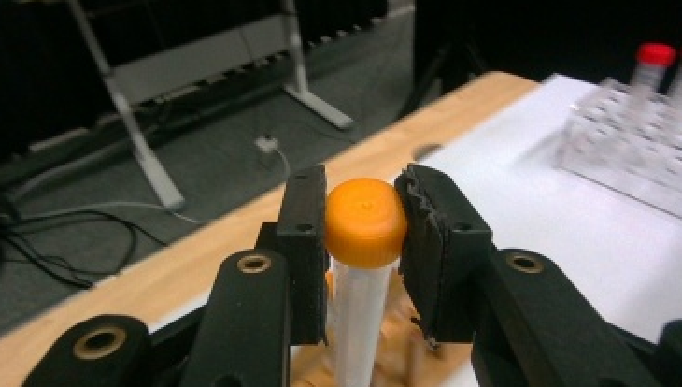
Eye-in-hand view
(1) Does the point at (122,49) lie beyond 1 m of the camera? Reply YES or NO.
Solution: YES
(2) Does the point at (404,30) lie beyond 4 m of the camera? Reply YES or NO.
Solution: NO
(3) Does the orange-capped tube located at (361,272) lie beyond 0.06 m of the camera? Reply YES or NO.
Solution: YES
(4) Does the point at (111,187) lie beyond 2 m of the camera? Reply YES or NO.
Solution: NO
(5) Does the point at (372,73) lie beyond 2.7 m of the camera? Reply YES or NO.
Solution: NO
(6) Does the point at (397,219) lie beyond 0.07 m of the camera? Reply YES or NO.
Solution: YES
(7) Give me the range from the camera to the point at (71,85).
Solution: ~1.74 m
